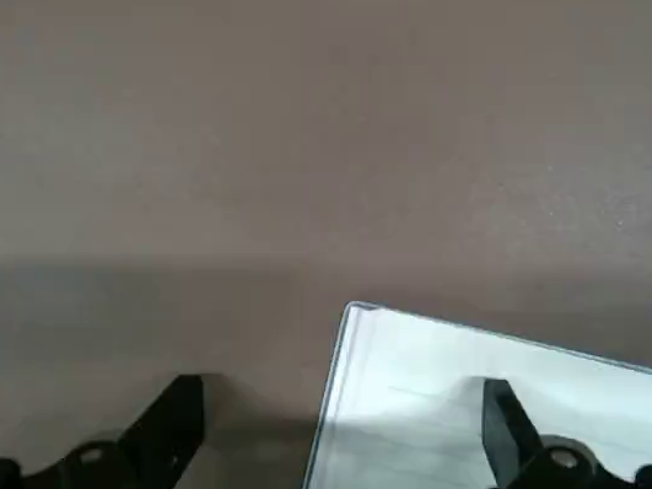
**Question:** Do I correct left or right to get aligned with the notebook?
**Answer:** Right.

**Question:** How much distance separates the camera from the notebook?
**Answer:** 6 inches.

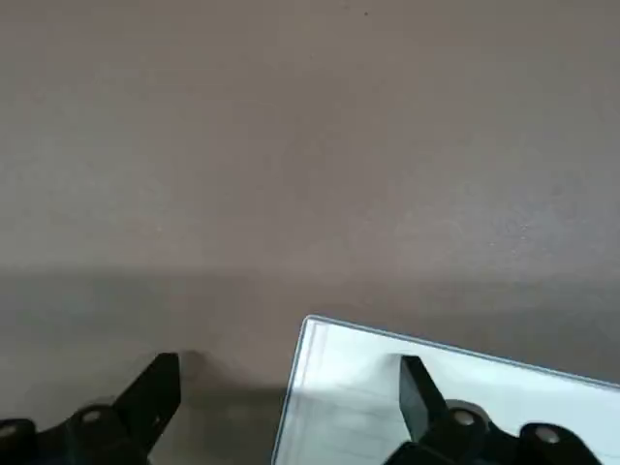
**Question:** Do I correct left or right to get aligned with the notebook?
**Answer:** Right.

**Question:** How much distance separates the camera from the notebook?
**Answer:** 6 inches.

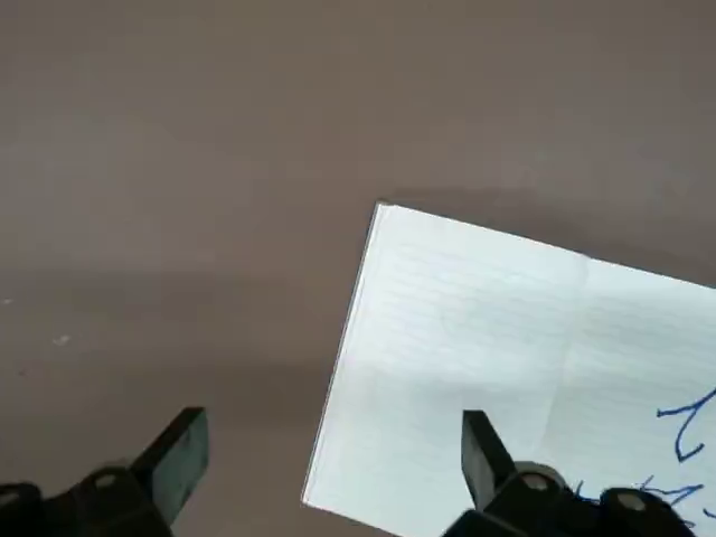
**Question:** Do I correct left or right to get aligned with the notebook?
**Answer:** Right.

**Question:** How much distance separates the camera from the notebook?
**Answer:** 11 inches.

